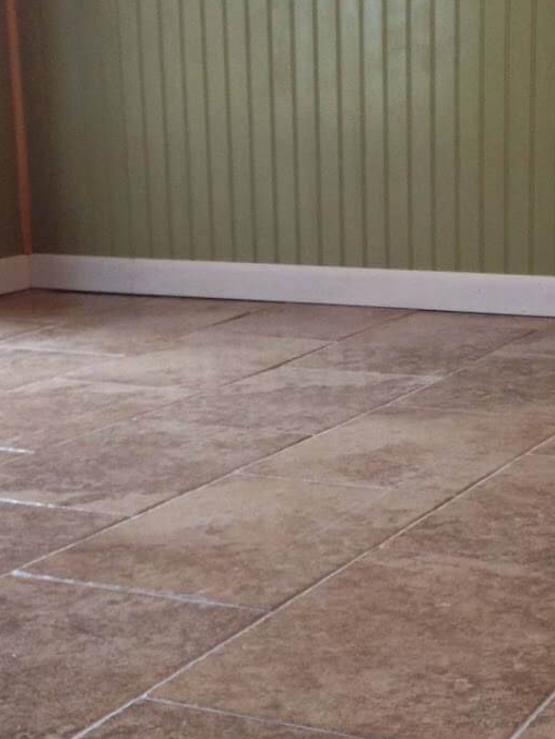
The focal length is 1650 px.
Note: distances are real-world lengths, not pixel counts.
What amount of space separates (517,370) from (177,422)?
829 mm

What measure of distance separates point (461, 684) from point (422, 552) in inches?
18.6

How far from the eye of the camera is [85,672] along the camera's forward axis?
183 centimetres

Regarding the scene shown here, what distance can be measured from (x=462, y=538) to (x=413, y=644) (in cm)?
42

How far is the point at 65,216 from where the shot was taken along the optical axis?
4.91 m

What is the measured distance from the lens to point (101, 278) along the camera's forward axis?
15.9 ft

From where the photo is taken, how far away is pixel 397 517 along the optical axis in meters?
2.40

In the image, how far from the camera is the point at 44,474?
2.72 meters

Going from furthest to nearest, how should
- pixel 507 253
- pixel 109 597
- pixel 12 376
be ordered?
1. pixel 507 253
2. pixel 12 376
3. pixel 109 597

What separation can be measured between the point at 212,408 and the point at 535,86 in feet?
4.87

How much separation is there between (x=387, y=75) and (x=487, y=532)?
7.43ft

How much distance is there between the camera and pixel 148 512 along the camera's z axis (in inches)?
97.3

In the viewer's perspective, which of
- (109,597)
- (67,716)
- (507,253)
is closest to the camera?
(67,716)

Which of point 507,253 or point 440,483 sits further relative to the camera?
point 507,253

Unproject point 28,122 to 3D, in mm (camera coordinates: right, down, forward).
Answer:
(-727, -722, 4911)

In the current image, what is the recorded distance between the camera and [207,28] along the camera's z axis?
4.57 meters

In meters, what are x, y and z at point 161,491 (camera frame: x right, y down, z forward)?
(-0.18, 0.19, 2.59)

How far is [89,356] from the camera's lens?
12.5 feet

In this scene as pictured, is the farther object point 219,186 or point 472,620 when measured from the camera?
point 219,186

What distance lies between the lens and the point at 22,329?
4.24 meters

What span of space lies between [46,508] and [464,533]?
25.5 inches

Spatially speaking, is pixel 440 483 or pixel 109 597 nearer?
pixel 109 597

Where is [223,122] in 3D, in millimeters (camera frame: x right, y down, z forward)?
(-148, -681, 4600)
